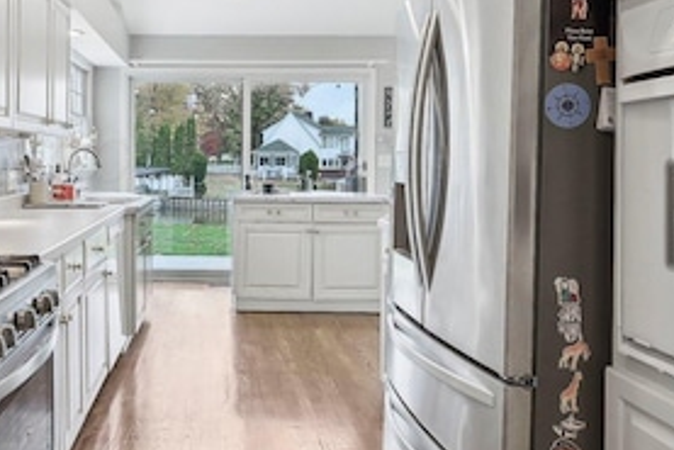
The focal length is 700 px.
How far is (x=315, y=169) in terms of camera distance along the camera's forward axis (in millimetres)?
6279

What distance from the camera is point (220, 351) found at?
4269 mm

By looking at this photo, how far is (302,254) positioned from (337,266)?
266 millimetres

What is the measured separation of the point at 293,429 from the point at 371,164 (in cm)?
380

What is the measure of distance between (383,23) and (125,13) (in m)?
2.24

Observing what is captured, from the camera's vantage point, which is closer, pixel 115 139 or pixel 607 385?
pixel 607 385

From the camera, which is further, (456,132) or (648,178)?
(456,132)

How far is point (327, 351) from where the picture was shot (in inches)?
173

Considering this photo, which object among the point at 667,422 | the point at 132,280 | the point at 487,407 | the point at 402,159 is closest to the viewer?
the point at 667,422

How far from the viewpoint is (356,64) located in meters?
6.52

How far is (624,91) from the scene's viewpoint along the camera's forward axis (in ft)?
5.16

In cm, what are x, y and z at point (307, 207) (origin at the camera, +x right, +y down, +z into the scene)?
(-25, -14, 535)

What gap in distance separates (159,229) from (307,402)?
356 cm

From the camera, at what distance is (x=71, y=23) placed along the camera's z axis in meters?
4.00

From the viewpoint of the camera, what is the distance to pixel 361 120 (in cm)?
668

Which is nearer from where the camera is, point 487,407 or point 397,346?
point 487,407

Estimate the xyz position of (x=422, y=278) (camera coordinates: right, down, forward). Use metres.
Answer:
(0.22, 0.14, 2.10)

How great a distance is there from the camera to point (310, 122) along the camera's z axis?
6612 millimetres

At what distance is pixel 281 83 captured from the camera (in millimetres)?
6589

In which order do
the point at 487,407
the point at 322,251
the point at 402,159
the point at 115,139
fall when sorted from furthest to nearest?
the point at 115,139
the point at 322,251
the point at 402,159
the point at 487,407

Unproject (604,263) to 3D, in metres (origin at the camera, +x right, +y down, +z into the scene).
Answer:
(0.58, 0.08, 1.73)

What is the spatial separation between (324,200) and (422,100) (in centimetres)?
330

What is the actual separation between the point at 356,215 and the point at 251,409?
7.67ft
